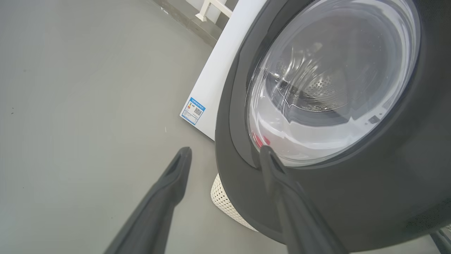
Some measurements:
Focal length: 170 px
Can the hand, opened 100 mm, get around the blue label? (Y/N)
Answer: Y.
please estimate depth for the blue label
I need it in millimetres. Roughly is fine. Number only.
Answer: 704
